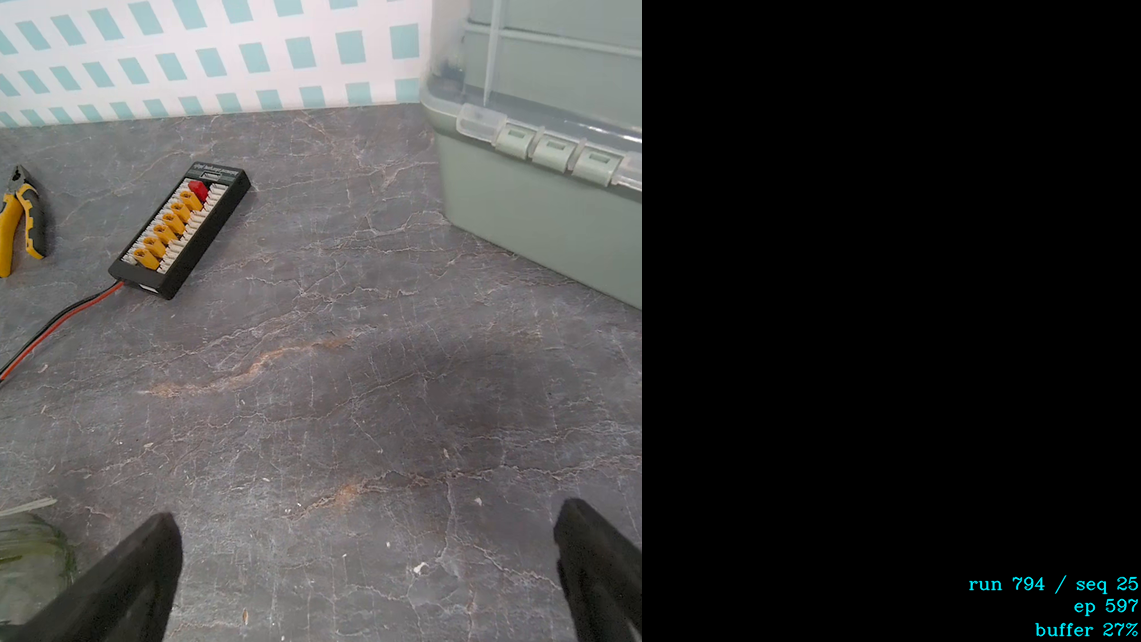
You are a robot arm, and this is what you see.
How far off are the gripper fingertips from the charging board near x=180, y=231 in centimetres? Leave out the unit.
34.8

